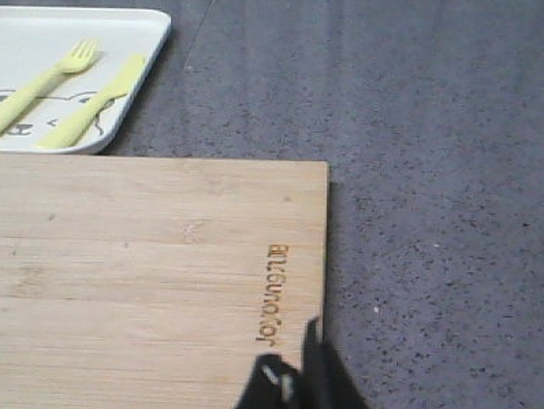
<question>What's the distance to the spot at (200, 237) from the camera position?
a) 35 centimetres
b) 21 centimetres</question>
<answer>a) 35 centimetres</answer>
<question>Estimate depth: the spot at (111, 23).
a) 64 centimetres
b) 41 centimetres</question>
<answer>a) 64 centimetres</answer>
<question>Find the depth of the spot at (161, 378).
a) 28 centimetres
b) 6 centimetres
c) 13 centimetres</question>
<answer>a) 28 centimetres</answer>
